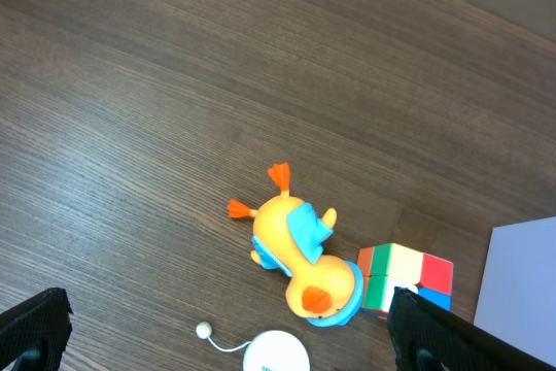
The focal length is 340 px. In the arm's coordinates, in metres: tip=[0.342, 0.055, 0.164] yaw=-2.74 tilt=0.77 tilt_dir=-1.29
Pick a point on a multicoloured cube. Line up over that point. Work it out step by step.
Multicoloured cube: at (396, 267)
Going straight down, the gripper lands at: (203, 297)
Error right in the picture ≈ 0.136 m
Error up in the picture ≈ 0.021 m
Picture right, in the arm's axes = (cos(yaw), sin(yaw)) = (cos(-2.74), sin(-2.74)) = (-0.920, -0.391)
Picture up, in the arm's axes = (-sin(yaw), cos(yaw)) = (0.391, -0.920)
Move = error right * picture right + error up * picture up = 0.136 * (-0.920, -0.391) + 0.021 * (0.391, -0.920) = (-0.117, -0.072) m
Target = tip + move = (0.342, 0.055) + (-0.117, -0.072) = (0.225, -0.017) m
Distance to move = sqrt((-0.117)^2 + (-0.072)^2) = 0.137 m
Lined up before moving (within 0.02 m)? 0.137 >= 0.02, so no
